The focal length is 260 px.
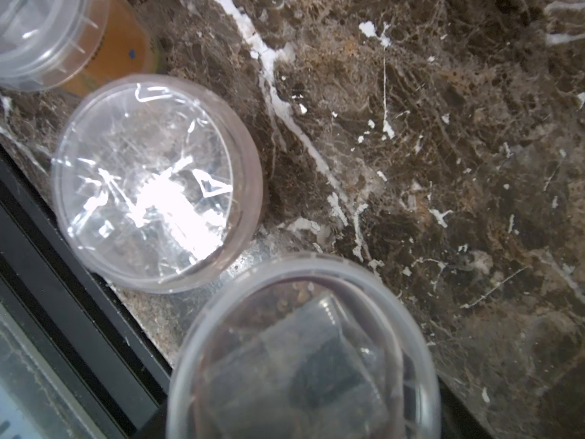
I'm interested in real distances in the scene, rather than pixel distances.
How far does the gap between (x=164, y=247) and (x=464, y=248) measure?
158mm

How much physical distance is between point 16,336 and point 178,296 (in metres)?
0.107

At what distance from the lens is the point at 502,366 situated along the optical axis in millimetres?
146

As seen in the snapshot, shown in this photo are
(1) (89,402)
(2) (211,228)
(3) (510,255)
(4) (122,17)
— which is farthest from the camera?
(1) (89,402)

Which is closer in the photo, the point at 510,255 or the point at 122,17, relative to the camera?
the point at 122,17

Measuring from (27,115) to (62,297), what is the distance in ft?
0.361

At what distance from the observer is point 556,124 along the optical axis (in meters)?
0.139

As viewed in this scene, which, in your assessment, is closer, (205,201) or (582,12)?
(205,201)

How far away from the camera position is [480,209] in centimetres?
14.5

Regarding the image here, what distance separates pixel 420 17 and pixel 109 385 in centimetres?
28.6

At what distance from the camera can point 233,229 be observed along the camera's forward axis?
0.098 m

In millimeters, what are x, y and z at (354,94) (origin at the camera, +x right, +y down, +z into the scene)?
(38, -70, 151)

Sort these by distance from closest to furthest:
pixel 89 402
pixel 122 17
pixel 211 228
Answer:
pixel 211 228
pixel 122 17
pixel 89 402

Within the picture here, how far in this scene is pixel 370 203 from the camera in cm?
15.2

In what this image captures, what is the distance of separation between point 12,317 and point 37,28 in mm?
166

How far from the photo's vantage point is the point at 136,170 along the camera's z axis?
100 mm

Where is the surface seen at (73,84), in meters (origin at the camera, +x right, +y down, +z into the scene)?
(-0.094, -0.054, 0.118)

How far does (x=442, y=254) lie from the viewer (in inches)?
5.82

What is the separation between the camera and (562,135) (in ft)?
0.454

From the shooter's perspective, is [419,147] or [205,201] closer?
[205,201]

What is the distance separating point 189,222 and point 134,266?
0.089ft

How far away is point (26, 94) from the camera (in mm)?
174

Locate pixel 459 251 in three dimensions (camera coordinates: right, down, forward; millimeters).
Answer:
(101, 18, 147)
